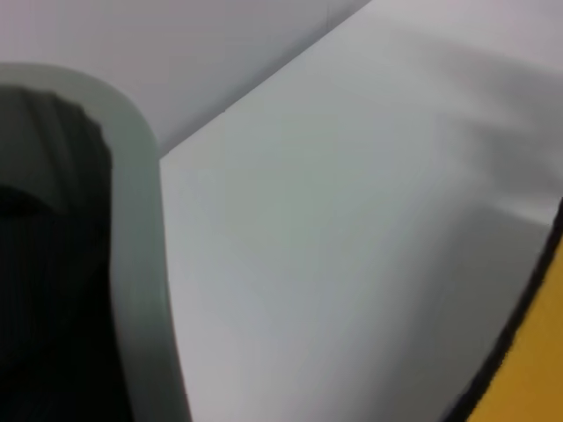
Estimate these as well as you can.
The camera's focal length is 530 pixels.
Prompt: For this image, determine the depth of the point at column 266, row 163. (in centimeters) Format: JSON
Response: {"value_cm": 40.3}

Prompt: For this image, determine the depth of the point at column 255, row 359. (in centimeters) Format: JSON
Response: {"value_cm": 29.7}

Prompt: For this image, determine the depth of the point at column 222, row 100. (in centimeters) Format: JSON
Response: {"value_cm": 46.2}

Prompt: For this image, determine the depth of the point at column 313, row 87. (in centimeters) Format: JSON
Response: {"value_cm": 46.9}

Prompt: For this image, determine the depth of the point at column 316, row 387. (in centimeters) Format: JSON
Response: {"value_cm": 28.5}

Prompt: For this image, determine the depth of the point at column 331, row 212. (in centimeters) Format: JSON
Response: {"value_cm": 36.9}

